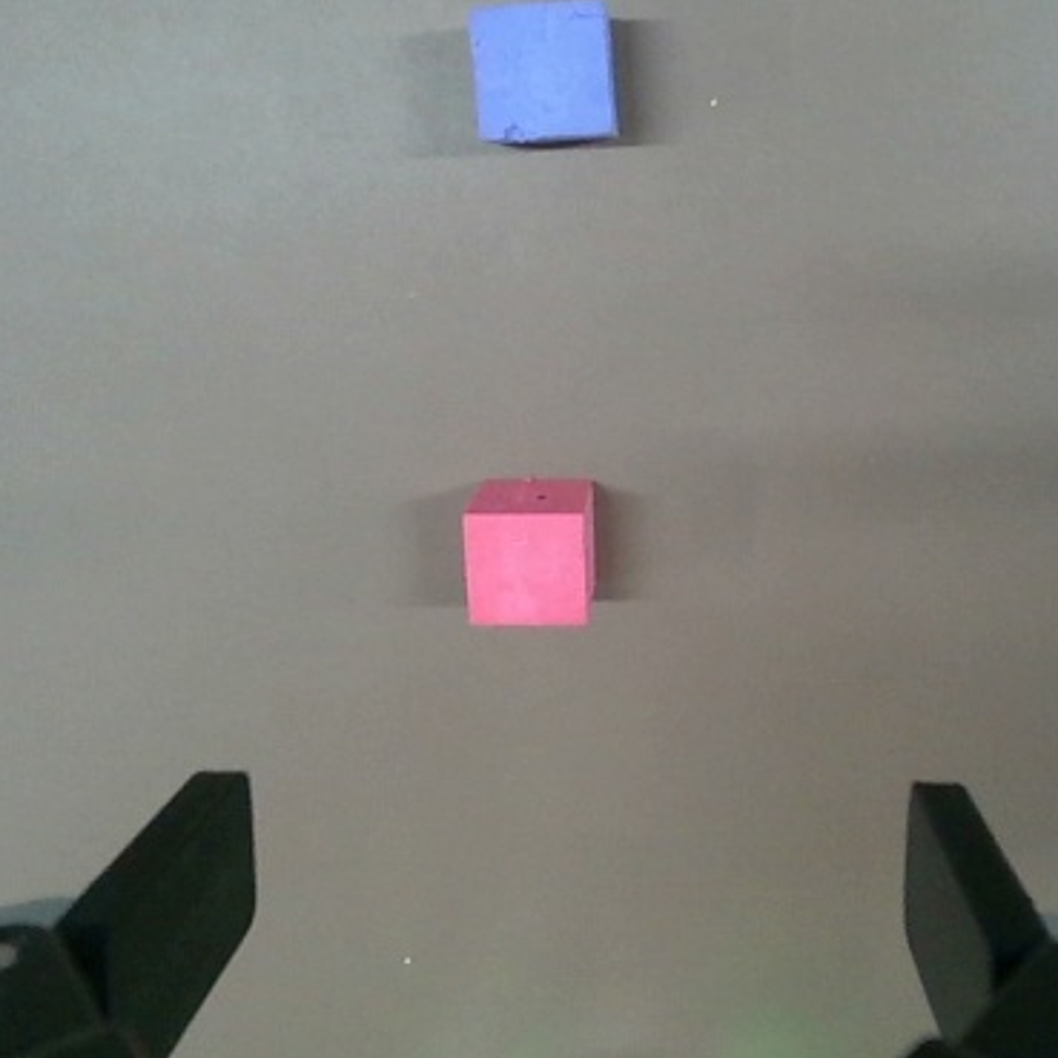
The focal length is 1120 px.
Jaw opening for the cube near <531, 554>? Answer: about 6 cm
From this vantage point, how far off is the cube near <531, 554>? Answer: about 55 cm
